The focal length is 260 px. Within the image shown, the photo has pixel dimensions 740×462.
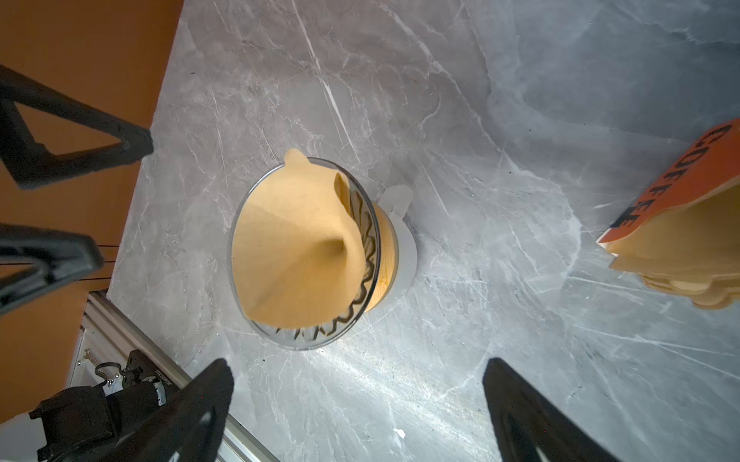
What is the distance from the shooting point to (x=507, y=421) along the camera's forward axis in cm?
8.3

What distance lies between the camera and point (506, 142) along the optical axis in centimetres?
26.4

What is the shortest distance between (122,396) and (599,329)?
0.617 meters

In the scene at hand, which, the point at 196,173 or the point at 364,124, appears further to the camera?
the point at 196,173

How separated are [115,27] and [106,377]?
629 mm

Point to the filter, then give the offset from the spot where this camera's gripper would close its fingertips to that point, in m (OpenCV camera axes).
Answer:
(296, 240), offset (-0.051, -0.038, 0.111)

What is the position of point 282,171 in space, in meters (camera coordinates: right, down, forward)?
(-0.050, -0.031, 0.165)

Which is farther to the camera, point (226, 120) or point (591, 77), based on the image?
point (226, 120)

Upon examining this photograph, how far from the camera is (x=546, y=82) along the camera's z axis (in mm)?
254

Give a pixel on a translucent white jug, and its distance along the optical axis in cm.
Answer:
(407,256), 27.2 cm

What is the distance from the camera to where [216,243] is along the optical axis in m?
0.426

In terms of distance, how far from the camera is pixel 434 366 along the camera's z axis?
0.893 feet

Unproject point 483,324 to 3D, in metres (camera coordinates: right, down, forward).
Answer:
(0.121, 0.094, 0.258)

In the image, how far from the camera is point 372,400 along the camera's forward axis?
29.6 centimetres

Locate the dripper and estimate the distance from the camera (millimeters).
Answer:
(352, 316), 143 millimeters

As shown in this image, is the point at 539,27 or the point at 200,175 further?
the point at 200,175

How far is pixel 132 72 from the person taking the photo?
0.516 m

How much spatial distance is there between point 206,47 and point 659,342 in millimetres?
716

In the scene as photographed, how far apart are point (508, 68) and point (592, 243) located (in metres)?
0.180

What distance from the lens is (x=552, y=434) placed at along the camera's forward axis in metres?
0.064
